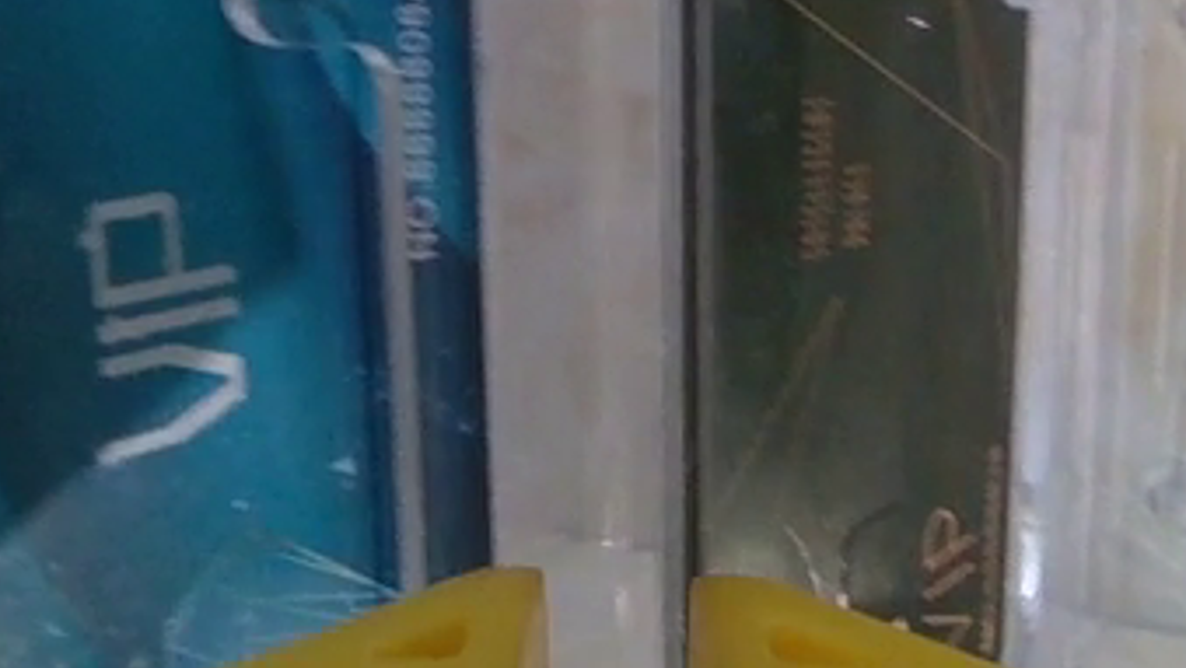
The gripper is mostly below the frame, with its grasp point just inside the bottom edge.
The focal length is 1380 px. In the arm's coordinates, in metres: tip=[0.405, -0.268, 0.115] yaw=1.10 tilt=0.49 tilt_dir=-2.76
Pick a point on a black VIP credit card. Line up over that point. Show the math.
Black VIP credit card: pixel (858, 68)
Spot straight below the gripper: (715, 523)
Error right in the image ≈ 0.007 m
Error up in the image ≈ 0.036 m
Image right, in the arm's axes = (cos(yaw), sin(yaw)) = (cos(1.10), sin(1.10)) = (0.454, 0.891)
Image up, in the arm's axes = (-sin(yaw), cos(yaw)) = (-0.891, 0.454)
Move = error right × image right + error up × image up = 0.007 × (0.454, 0.891) + 0.036 × (-0.891, 0.454) = (-0.029, 0.023) m
Target = tip + move = (0.405, -0.268) + (-0.029, 0.023) = (0.376, -0.245) m
Distance to move = √((-0.029)² + 0.023²) = 0.037 m
Lined up before moving (within 0.02 m)? 0.037 ≥ 0.02, so no
